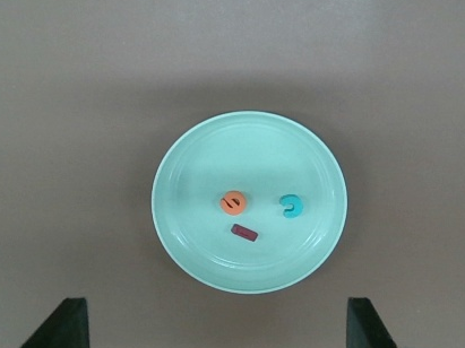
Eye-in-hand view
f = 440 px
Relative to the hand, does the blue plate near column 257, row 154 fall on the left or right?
Easy: right.
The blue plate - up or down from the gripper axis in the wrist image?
Needs to go up.
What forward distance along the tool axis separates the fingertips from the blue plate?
29.3cm ahead.
